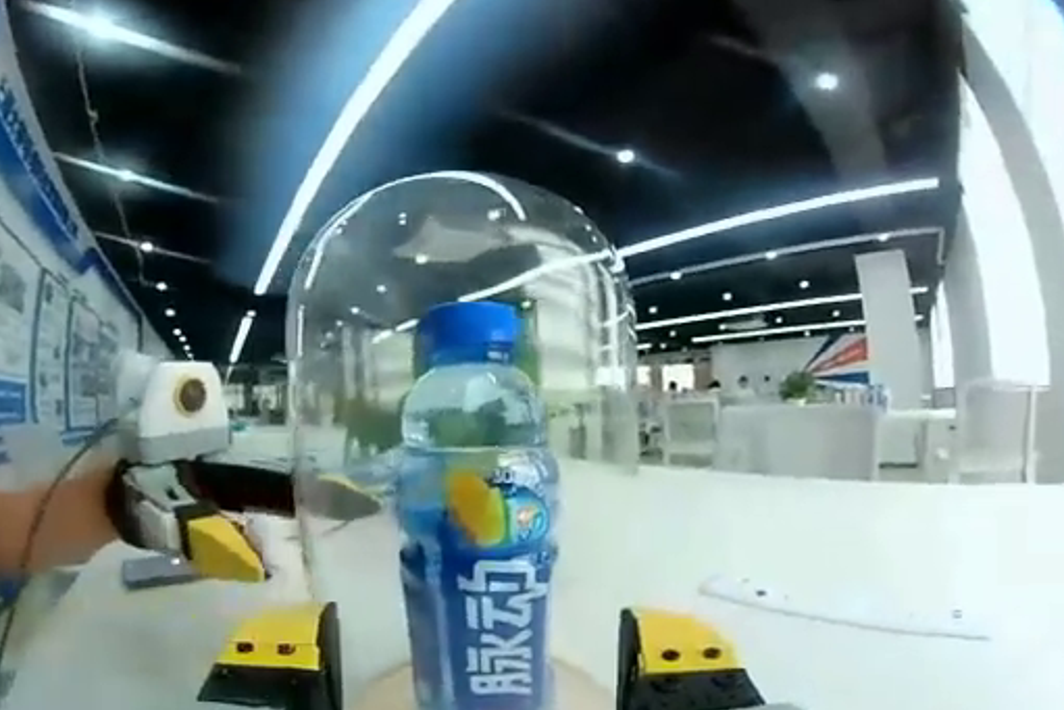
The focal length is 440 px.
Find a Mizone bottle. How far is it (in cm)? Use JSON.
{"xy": [475, 563], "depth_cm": 15.6}
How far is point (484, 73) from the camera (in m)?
2.112
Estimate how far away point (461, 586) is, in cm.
15.6
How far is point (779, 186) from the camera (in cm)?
279.1
